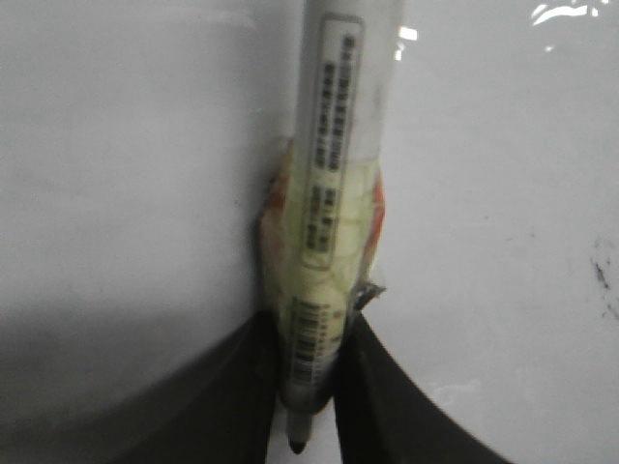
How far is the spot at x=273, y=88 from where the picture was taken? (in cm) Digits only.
10.3
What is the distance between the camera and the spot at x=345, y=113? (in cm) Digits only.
6.9
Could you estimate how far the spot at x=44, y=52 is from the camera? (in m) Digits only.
0.092
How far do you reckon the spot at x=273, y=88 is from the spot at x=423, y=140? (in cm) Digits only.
3.8
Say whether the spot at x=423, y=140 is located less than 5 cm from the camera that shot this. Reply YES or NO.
NO
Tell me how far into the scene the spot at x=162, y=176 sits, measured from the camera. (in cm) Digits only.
10.4
